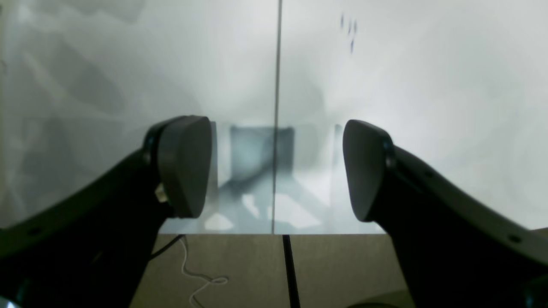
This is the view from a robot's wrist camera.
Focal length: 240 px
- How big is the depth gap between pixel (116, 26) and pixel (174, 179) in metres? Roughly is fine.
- The extra depth of pixel (116, 26) over pixel (174, 179) is 0.04m.
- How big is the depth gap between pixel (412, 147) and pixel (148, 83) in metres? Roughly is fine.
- The extra depth of pixel (412, 147) over pixel (148, 83) is 0.02m.
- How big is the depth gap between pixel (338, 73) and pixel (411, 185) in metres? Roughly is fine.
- The extra depth of pixel (338, 73) over pixel (411, 185) is 0.06m.
